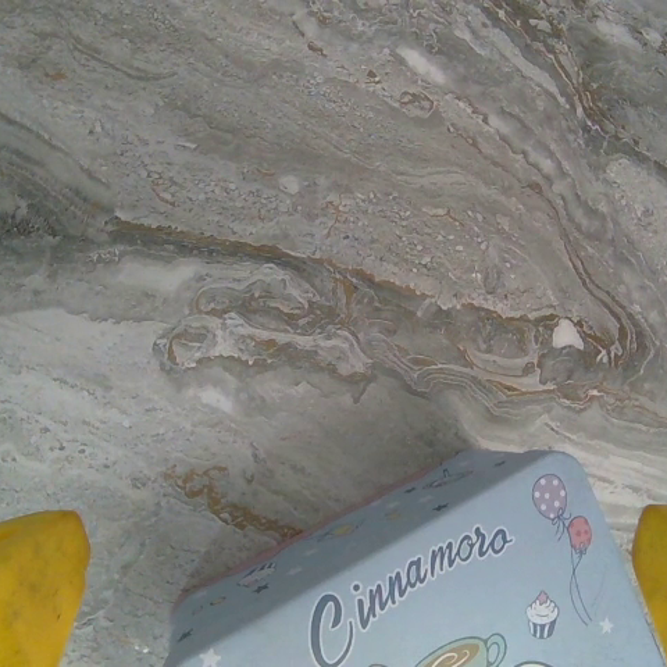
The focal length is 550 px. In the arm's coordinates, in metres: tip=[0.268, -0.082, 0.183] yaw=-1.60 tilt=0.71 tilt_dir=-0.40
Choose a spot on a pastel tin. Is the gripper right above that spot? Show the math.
Pastel tin: at (487, 563)
Going straight down, the gripper lands at: (247, 482)
Error right in the picture ≈ 0.080 m
Error up in the picture ≈ -0.027 m
Picture right, in the arm's axes = (cos(yaw), sin(yaw)) = (cos(-1.60), sin(-1.60)) = (-0.029, -1.000)
Picture up, in the arm's axes = (-sin(yaw), cos(yaw)) = (1.000, -0.029)
Move = error right × picture right + error up × picture up = 0.080 × (-0.029, -1.000) + (-0.027) × (1.000, -0.029) = (-0.029, -0.079) m
Goal = tip + move = (0.268, -0.082) + (-0.029, -0.079) = (0.239, -0.161) m
Distance to move = √((-0.029)² + (-0.079)²) = 0.084 m
Lined up (within 0.02 m)? 0.084 ≥ 0.02, so no
